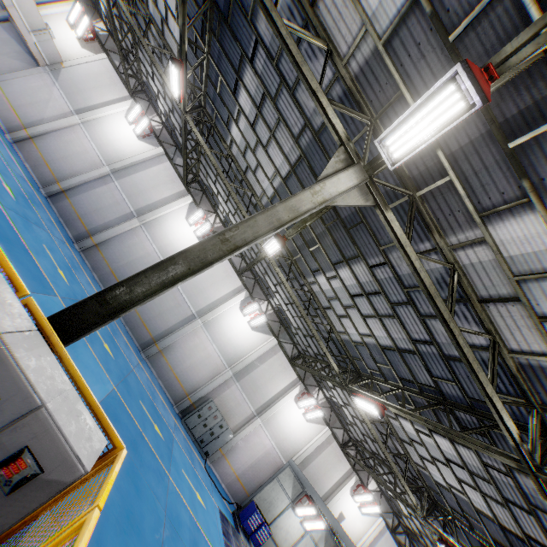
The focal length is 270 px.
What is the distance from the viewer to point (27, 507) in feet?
7.06

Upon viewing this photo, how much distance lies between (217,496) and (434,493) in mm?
11403

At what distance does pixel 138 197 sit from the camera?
62.1 ft

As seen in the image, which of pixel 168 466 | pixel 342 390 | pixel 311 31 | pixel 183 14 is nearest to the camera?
pixel 311 31

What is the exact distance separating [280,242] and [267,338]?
1149 centimetres

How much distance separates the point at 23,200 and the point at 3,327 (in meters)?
14.6

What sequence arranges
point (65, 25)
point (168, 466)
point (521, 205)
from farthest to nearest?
point (65, 25)
point (168, 466)
point (521, 205)

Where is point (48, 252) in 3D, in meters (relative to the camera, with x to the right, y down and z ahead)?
(-9.83, -0.91, 11.94)

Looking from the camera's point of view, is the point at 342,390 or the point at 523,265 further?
the point at 342,390

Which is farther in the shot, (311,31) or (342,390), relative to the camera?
(342,390)

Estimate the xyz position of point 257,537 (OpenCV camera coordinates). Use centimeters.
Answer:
(-89, 1490, 1545)

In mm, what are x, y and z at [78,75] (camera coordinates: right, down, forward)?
(-13511, -13689, 18922)

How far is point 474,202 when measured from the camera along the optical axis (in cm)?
538

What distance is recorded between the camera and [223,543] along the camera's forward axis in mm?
11914

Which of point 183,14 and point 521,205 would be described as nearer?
point 521,205

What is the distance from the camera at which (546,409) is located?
6242 millimetres

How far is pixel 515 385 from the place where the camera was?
6469mm

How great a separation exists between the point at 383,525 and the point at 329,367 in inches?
587

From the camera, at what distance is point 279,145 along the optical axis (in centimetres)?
974

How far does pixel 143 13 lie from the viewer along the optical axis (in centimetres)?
1377

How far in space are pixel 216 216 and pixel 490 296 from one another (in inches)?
694

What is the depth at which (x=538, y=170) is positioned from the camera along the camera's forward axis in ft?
14.3

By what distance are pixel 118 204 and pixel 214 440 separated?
16777 millimetres
